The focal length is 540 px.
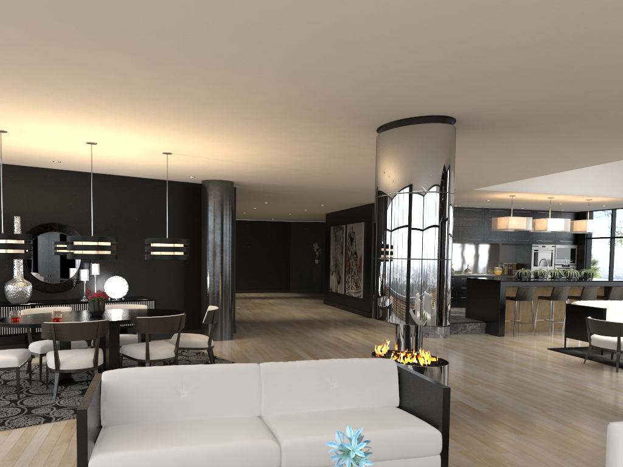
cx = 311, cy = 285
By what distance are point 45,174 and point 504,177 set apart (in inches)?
273

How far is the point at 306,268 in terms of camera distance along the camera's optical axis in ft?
67.7

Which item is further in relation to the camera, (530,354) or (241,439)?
(530,354)

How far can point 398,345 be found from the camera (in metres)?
5.12

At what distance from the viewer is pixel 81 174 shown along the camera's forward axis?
27.3 ft

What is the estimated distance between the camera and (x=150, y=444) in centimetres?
280

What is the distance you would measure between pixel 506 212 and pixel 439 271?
32.2ft

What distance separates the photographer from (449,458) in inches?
159

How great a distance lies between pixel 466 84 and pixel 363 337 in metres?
6.45

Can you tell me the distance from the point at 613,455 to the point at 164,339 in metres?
7.82

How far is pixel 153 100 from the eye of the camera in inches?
170

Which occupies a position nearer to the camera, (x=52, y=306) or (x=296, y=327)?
(x=52, y=306)

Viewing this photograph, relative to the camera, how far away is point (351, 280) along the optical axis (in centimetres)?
1396

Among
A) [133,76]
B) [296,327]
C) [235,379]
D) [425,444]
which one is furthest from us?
[296,327]

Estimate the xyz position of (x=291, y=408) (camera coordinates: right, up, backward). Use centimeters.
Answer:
(-13, -81, -349)

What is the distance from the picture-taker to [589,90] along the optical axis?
3.90 metres

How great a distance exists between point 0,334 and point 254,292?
13214 mm

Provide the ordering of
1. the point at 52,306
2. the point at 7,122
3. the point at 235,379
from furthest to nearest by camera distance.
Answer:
the point at 52,306, the point at 7,122, the point at 235,379

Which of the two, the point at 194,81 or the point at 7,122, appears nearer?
the point at 194,81

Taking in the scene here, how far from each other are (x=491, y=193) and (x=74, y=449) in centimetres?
870

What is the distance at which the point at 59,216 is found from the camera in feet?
26.7

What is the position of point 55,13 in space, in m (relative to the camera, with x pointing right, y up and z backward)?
(-1.32, 1.40, -2.76)

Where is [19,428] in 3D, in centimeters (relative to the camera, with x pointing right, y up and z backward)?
(-248, -122, -456)
